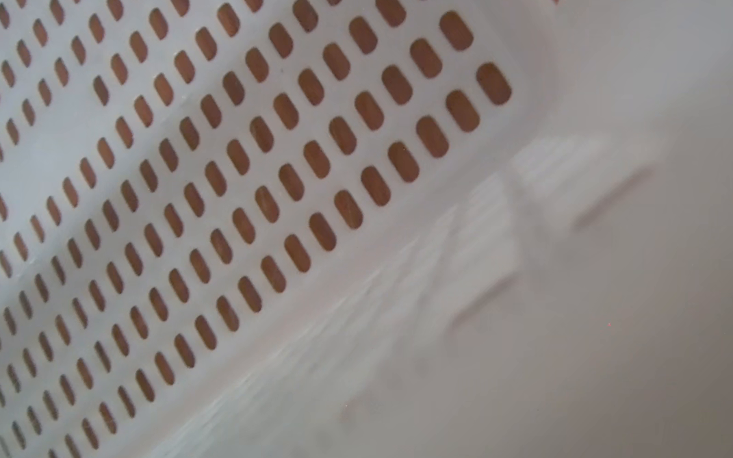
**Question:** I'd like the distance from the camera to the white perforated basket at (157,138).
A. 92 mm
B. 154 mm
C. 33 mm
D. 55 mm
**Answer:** B.

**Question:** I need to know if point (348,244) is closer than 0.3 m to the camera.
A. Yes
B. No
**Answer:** A.

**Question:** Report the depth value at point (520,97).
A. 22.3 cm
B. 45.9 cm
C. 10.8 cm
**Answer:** C.

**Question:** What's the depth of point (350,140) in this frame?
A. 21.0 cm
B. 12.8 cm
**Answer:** B.

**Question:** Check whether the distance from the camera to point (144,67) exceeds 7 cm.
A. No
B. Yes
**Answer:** B.

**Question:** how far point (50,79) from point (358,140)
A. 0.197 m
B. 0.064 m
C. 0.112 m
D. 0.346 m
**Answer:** C.

